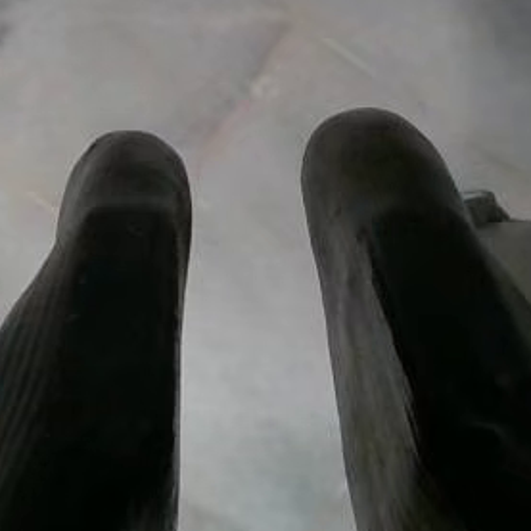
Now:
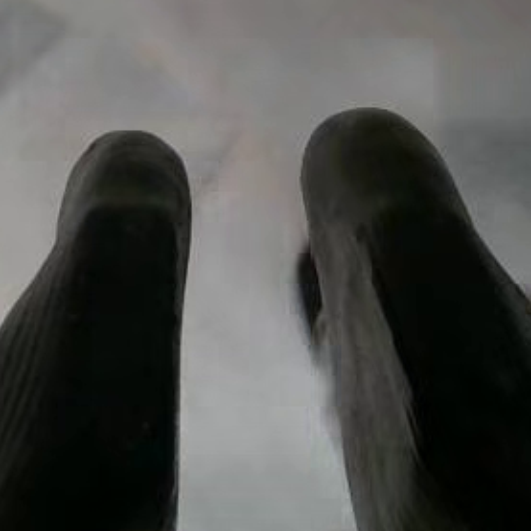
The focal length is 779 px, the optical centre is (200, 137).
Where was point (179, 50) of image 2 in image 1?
out of view
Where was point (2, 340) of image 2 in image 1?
on the gripper
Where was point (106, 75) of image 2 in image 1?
out of view
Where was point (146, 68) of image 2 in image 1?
out of view
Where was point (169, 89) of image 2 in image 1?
out of view
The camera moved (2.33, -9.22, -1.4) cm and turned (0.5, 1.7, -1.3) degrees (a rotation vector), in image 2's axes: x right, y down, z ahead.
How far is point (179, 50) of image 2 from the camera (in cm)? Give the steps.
Match in image 1: out of view, so can't triangulate
Depth by eye ≈ 64.9 cm
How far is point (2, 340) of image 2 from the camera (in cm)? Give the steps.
Match in image 1: it moves with the camera, so can't triangulate
Depth by eye ≈ 8.2 cm
